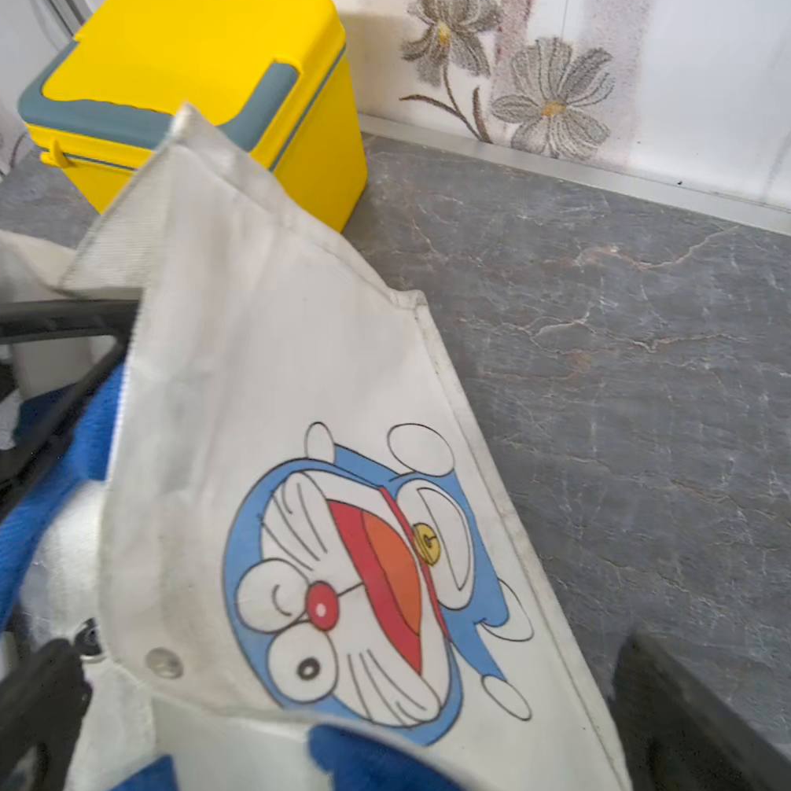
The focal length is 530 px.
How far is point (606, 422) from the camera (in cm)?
35.2
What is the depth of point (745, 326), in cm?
35.9
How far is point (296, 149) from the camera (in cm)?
36.4
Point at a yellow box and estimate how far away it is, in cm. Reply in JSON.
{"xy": [235, 52], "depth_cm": 35.5}
